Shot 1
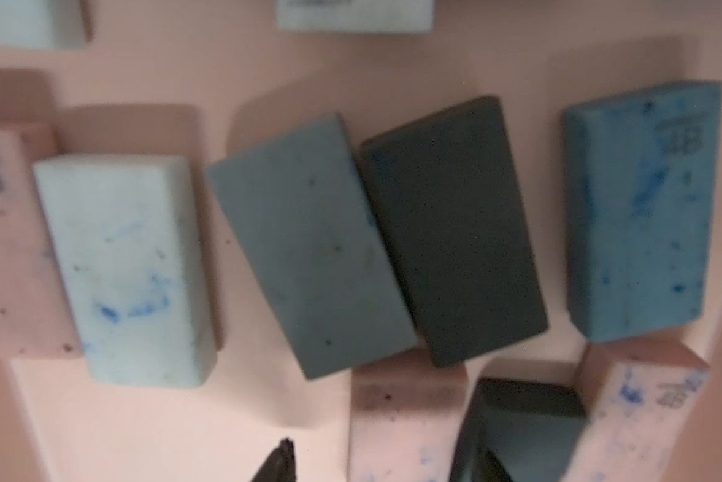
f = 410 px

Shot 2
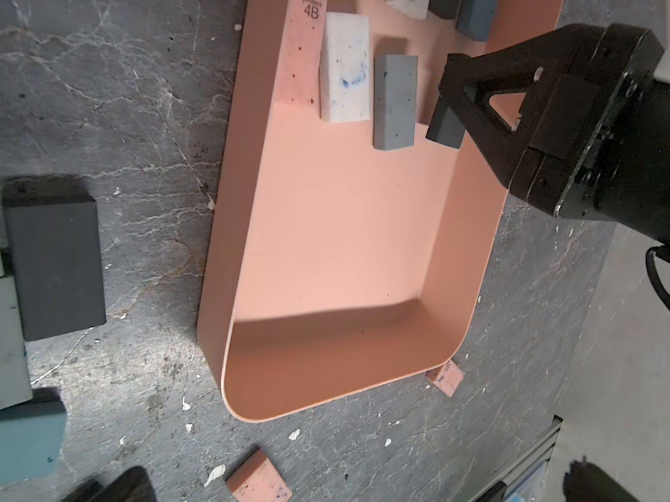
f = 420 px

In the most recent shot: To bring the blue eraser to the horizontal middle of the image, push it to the right.
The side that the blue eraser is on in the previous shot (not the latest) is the right.
